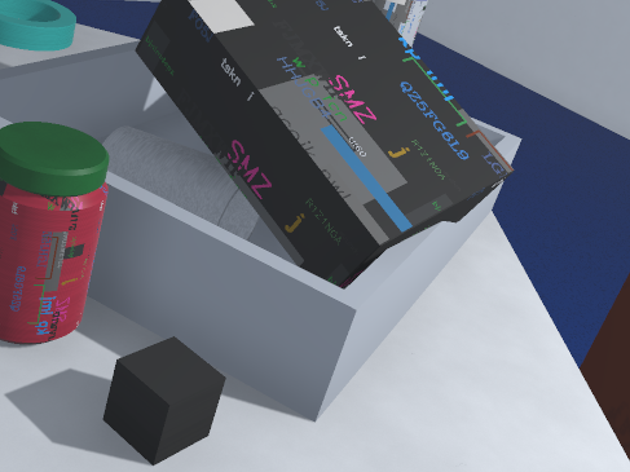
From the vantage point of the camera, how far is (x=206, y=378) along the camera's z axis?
1.388 ft

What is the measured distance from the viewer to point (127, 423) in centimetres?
42.1

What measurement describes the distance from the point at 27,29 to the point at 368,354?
0.499 m

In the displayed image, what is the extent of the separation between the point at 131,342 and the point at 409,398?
166mm

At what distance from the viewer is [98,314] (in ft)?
1.660

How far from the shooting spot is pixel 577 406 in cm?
56.8

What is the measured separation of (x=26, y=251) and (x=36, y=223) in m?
0.017

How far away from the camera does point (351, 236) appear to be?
19.61 inches

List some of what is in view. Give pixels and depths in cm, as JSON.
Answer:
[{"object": "block", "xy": [163, 398], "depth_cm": 40.1}, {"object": "jar", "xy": [35, 232], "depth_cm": 42.6}, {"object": "box", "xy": [318, 111], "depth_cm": 52.6}]

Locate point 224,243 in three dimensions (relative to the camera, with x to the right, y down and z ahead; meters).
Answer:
(-0.048, 0.004, 0.466)

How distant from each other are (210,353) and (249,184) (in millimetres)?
109

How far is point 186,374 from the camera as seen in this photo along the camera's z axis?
0.421 metres

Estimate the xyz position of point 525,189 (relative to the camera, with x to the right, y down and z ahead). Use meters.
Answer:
(0.680, -0.150, 2.829)

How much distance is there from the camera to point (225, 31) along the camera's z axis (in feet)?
1.716

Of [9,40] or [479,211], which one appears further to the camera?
[9,40]

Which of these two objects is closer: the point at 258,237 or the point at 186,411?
the point at 186,411

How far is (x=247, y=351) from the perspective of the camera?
0.482m

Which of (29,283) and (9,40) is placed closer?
(29,283)
